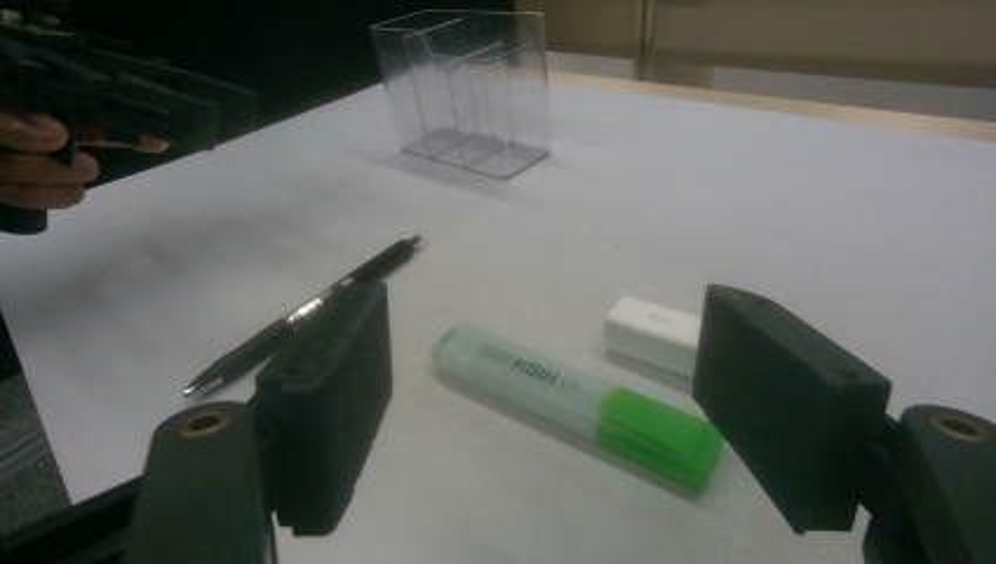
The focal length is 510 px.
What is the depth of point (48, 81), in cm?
22.1
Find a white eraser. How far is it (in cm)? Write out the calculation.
Position in the image: (651, 332)
Opposite edges: (643, 363), (660, 307)
Apparent size = sqrt((660 - 643)^2 + (363 - 307)^2) = 59 px
Physical size: about 2.5 cm
Depth = focal length * physical size / apparent size = 510 * 2.5 / 59 = 21.6 cm
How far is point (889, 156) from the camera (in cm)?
33.9
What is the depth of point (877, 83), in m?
1.43
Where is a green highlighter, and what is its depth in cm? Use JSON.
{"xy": [576, 407], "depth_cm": 18.9}
